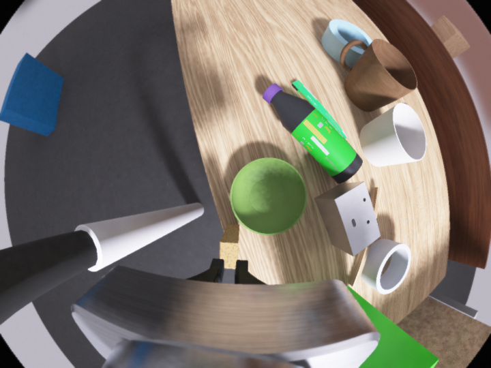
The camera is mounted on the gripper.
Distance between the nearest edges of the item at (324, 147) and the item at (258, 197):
3.3 centimetres
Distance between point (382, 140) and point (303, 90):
14.7 centimetres
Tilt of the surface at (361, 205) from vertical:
89°
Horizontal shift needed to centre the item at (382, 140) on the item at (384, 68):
10.5 centimetres
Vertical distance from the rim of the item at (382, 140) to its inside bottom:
8.5 centimetres
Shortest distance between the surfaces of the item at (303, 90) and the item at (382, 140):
3.1 centimetres
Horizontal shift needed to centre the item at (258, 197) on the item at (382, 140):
22.5 centimetres
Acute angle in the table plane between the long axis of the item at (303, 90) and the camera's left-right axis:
52°
